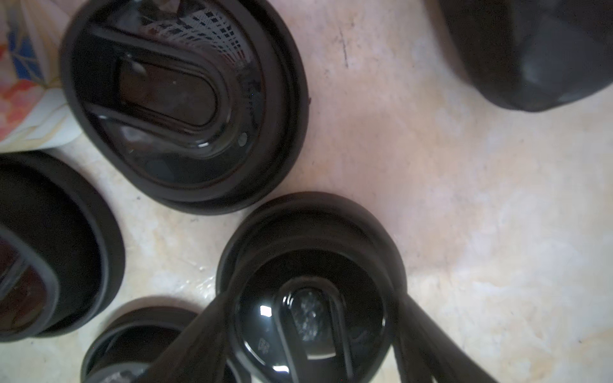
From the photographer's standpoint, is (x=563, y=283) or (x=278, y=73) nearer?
(x=278, y=73)

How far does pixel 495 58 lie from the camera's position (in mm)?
70

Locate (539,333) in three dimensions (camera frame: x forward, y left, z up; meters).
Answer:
(0.116, -0.125, -0.073)

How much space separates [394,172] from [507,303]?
92mm

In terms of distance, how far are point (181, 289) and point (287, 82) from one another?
0.363 ft

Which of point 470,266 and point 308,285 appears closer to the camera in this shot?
point 308,285

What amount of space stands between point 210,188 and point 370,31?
0.088 metres

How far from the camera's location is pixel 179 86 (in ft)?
0.253

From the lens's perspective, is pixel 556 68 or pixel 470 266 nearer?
pixel 556 68

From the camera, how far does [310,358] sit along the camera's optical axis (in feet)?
0.302

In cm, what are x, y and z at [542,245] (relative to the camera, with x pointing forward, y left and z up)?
(10.7, -11.7, -2.7)

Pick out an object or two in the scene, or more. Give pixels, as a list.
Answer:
- black lid (299, 225)

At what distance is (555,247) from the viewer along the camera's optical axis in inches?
4.20

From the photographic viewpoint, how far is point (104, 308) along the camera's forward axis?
11.4cm

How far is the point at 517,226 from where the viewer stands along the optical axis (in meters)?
0.105

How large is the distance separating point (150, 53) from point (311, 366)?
5.06 inches

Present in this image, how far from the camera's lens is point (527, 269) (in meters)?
0.109

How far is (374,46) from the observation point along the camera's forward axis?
90mm
